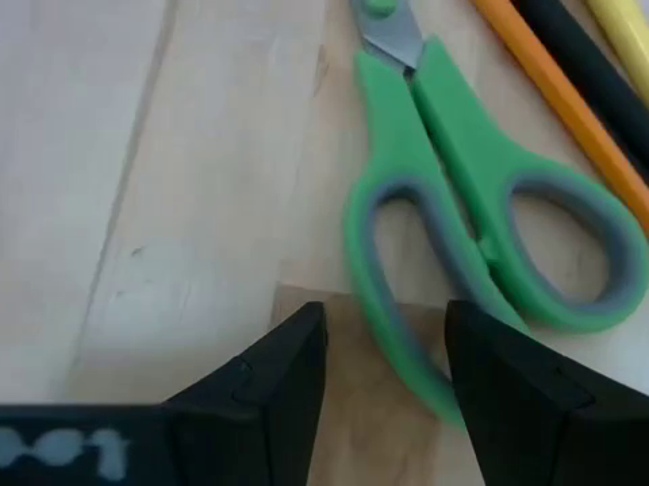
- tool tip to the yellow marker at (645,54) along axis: 3.7cm
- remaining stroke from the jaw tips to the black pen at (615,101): 2.9cm
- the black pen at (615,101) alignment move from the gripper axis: right: 6.3cm, up: 5.2cm
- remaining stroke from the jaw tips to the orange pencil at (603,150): 2.3cm
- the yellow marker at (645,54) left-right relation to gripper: right
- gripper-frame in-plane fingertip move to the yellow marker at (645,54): right: 7.3cm, up: 6.5cm
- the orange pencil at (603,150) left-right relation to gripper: right
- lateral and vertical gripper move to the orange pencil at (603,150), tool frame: right: 5.8cm, up: 4.0cm
